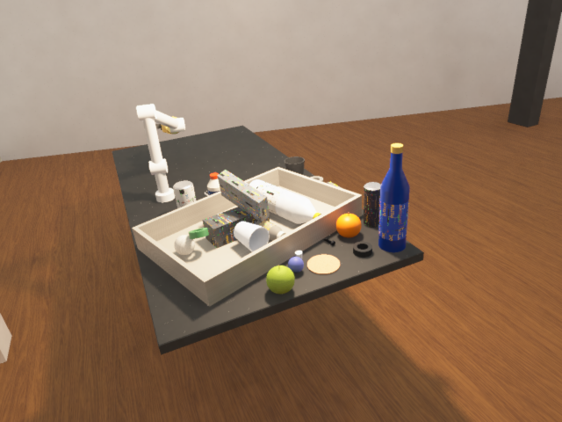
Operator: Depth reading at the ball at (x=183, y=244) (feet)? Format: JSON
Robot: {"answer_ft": 4}
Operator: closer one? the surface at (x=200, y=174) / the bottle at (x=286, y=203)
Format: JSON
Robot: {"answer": "bottle at (x=286, y=203)"}
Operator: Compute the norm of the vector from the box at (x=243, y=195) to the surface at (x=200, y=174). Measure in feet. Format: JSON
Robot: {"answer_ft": 2}
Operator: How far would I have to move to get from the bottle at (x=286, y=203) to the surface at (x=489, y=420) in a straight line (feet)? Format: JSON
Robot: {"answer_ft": 3}
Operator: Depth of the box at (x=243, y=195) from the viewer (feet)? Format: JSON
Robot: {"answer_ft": 4}
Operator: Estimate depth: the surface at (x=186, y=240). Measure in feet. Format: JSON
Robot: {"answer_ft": 4}
